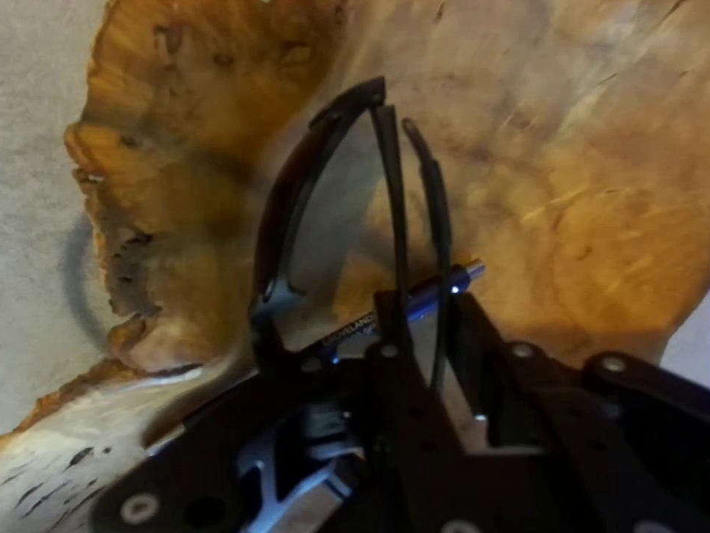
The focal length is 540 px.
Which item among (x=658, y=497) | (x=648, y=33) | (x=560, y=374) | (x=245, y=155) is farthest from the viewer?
(x=648, y=33)

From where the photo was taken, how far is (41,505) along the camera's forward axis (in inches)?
6.26

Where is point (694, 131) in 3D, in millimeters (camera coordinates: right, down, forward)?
(124, -49, 205)

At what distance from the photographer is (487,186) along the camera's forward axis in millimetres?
215

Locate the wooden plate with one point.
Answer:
(634, 193)

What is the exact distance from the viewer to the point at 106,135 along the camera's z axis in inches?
5.14

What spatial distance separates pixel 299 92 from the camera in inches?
6.17

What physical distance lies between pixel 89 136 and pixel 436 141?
0.387ft

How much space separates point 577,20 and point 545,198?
6.8 cm

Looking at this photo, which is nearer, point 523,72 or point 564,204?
point 523,72

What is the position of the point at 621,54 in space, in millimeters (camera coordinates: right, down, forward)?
(90, -72, 189)

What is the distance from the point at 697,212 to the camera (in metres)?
0.216

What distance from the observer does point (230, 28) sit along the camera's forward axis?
0.135 m

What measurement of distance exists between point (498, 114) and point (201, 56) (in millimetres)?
112

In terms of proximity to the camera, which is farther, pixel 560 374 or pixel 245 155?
pixel 245 155

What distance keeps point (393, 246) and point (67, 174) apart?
11.8 centimetres

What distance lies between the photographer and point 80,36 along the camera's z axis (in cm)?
16.5

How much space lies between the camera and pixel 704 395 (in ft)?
0.369

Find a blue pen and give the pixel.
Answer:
[353,330]
